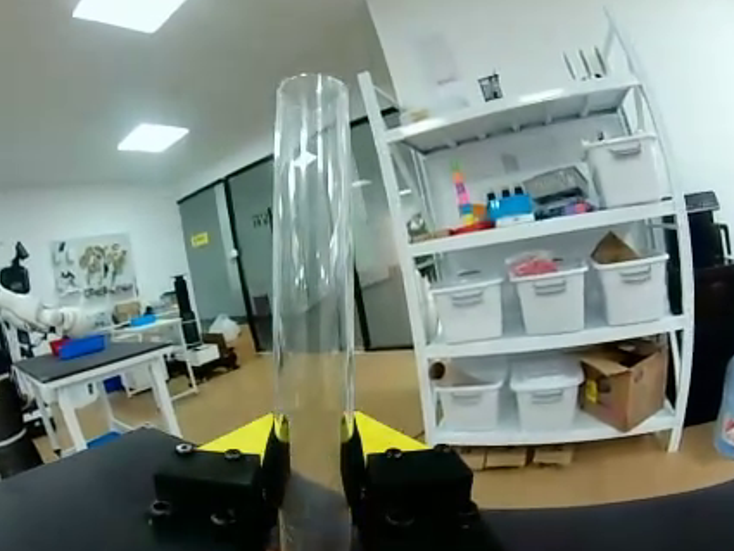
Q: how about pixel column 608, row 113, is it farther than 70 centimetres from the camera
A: yes
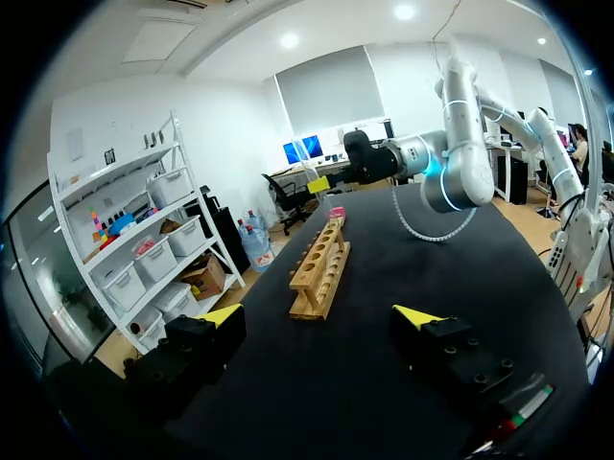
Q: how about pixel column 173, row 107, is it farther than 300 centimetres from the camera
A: no
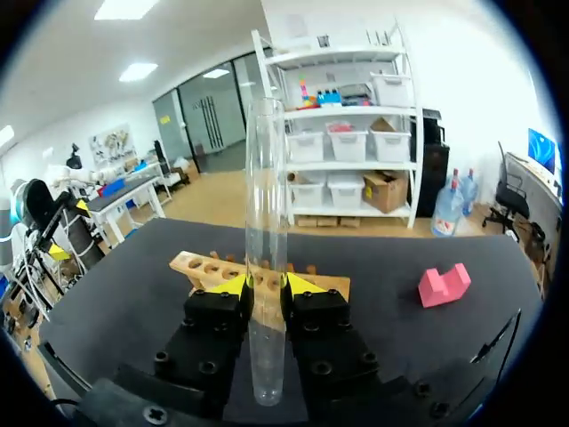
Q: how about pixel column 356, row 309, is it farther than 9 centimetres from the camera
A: yes
